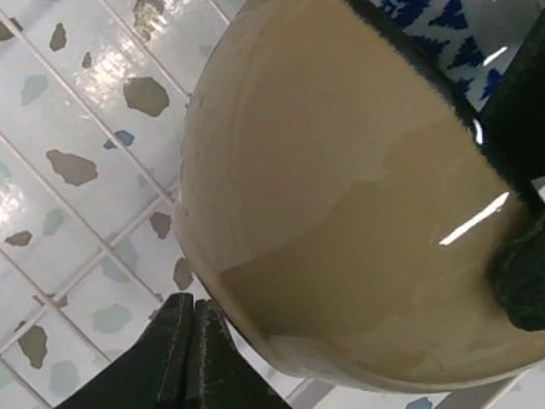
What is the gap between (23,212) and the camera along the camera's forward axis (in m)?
0.231

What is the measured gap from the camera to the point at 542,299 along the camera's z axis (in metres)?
0.095

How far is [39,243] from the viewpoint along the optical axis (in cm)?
23.4

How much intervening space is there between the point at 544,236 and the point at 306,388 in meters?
0.192

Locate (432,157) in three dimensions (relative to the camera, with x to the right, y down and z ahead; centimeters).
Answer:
(2.5, -0.7, 9.8)

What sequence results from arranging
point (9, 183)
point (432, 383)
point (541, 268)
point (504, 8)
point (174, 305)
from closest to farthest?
point (541, 268) → point (432, 383) → point (174, 305) → point (504, 8) → point (9, 183)

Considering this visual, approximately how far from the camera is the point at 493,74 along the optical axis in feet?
0.556

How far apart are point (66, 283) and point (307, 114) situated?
0.167m

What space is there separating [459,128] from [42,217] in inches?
7.20

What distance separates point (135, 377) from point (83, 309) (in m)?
0.160

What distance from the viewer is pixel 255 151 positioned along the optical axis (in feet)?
0.367

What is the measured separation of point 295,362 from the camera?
12.4 centimetres

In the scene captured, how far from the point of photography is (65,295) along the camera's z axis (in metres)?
0.239

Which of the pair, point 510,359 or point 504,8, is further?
point 504,8

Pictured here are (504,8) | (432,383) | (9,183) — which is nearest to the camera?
(432,383)

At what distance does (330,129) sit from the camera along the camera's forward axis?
0.103 metres

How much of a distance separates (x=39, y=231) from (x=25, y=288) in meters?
0.024

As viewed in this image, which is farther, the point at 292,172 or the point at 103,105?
the point at 103,105

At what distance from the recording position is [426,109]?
3.87 inches

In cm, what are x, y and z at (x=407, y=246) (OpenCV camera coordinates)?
(2.2, 0.7, 10.1)

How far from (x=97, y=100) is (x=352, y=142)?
15.7cm

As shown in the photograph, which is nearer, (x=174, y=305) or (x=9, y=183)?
(x=174, y=305)

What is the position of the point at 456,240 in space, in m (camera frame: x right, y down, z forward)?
(0.030, 0.006, 0.099)
